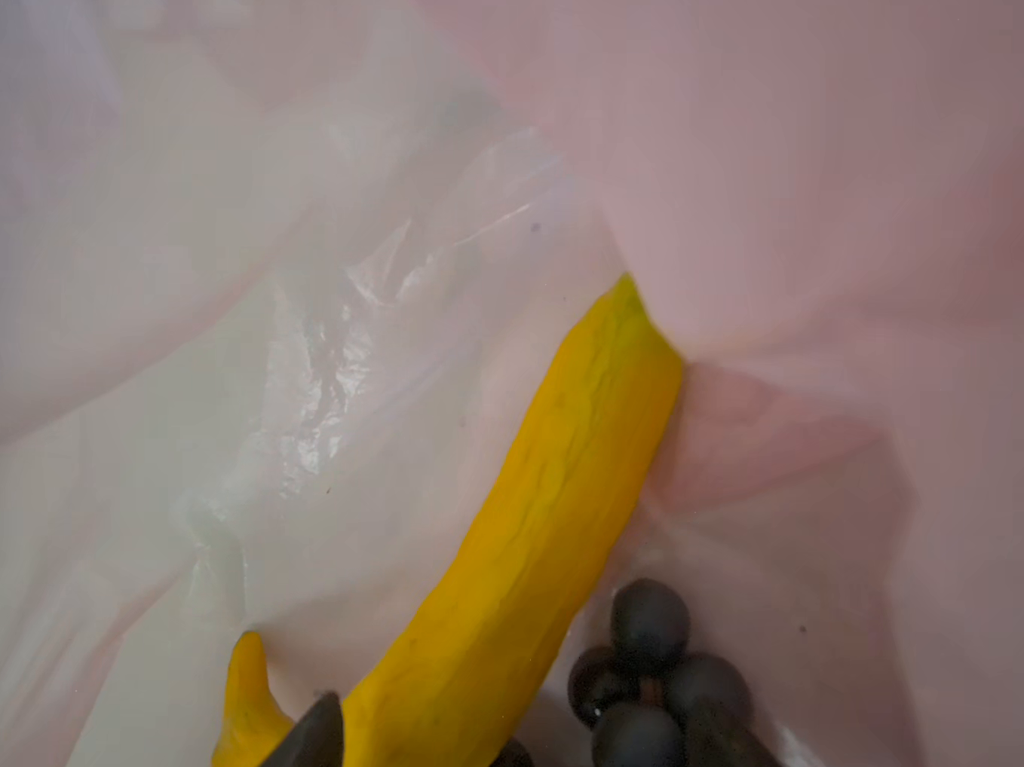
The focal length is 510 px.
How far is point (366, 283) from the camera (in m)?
0.18
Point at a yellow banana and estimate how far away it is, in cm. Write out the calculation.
Location: (436, 705)
Edges: (457, 555), (568, 623)
Apparent span = √((568 - 457)² + (623 - 555)²) = 130 px
True span ≈ 2.8 cm
Depth = focal length · true span / apparent span = 510 · 2.8 / 130 = 11.0 cm
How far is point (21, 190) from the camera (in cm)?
35.5
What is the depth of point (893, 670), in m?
0.10
